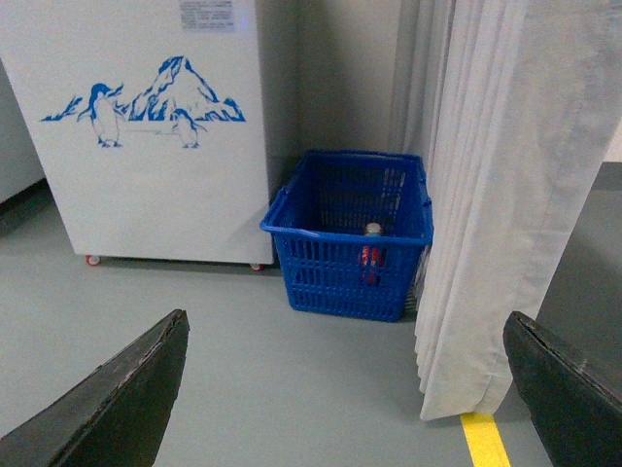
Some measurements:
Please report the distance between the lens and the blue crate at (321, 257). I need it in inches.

30.8 in.

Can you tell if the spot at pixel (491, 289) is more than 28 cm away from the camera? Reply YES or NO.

YES.

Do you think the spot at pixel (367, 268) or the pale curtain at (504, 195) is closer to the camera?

The pale curtain at (504, 195).

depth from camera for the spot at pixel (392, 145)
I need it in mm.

1134 mm.

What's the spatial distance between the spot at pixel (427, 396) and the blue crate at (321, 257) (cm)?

31.7 cm.

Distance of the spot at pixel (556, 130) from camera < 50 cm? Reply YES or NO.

YES.

